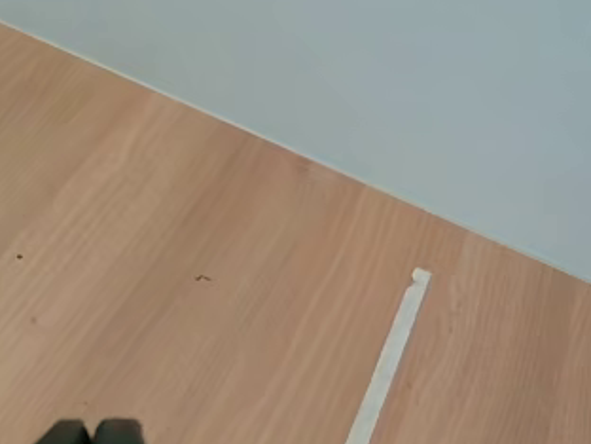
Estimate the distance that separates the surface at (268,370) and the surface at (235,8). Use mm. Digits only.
249
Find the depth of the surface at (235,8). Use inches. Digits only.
20.2
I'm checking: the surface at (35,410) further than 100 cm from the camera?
no
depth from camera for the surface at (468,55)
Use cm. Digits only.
47.9
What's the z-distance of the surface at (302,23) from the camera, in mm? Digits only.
504
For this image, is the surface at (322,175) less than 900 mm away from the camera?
yes
